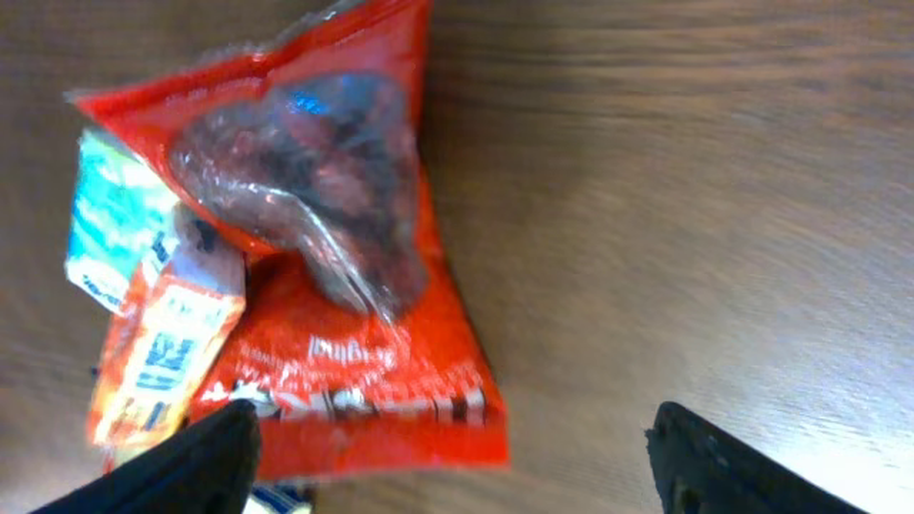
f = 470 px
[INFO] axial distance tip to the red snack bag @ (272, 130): 2.5 in
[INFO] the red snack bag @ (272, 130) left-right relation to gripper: Left
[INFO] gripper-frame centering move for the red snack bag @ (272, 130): Left by 2.0 in / up by 1.9 in
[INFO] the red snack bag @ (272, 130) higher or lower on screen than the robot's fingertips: Higher
